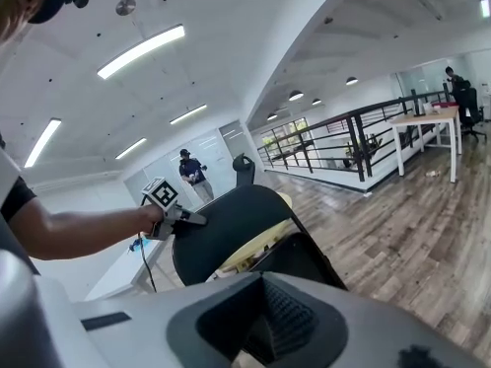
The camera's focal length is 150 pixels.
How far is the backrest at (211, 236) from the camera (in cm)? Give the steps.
Actual size ≈ 42.5 cm
Edge pixels: (174, 264), (274, 191)
Size in the image = √((274 - 174)² + (264 - 191)²) = 124 px
Depth = focal length × actual size / size in the image = 150 × 42.5 / 124 = 51.4 cm
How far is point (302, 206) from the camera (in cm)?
212.4
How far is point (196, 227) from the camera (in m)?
0.452
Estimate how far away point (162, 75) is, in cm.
257.4
